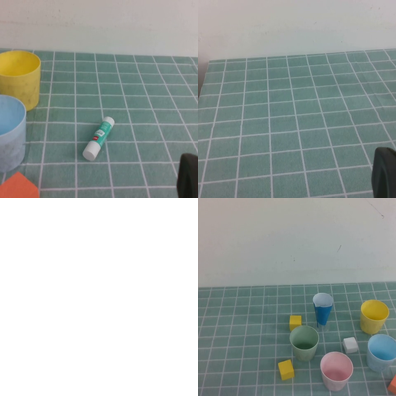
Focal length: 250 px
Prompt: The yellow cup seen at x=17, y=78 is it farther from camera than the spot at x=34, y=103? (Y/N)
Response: N

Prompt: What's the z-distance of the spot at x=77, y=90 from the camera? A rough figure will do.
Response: around 52 centimetres

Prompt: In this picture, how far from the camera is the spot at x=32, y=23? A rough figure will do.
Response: around 59 centimetres

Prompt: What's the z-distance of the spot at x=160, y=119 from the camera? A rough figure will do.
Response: around 48 centimetres

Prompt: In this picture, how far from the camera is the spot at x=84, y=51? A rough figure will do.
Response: around 65 centimetres

